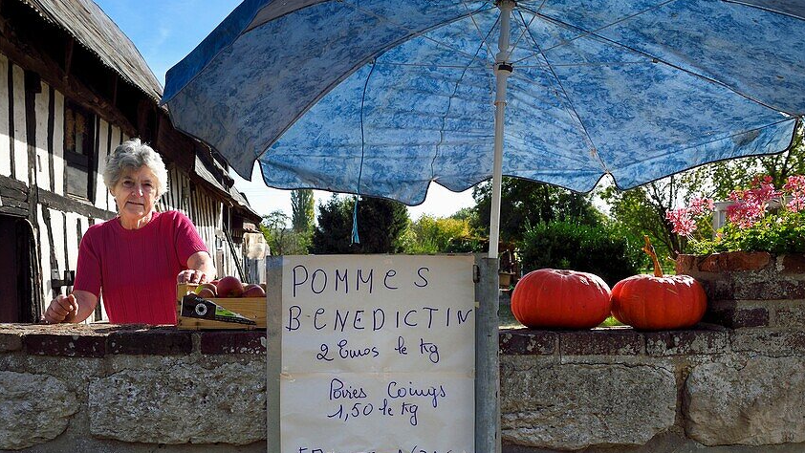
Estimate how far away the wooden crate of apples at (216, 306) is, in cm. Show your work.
Endpoints: (176, 306), (266, 306)
Physical size ≈ 31.3 cm
Apparent size = 266 - 176 = 90 px
Focal length ≈ 650 px
Depth = focal length · physical size / apparent size = 650 · 31.3 / 90 = 226.1 cm
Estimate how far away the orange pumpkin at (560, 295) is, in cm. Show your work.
Endpoints: (510, 297), (611, 301)
Physical size ≈ 36.6 cm
Apparent size = √((611 - 510)² + (301 - 297)²) = 101 px
Depth = focal length · physical size / apparent size = 650 · 36.6 / 101 = 235.5 cm
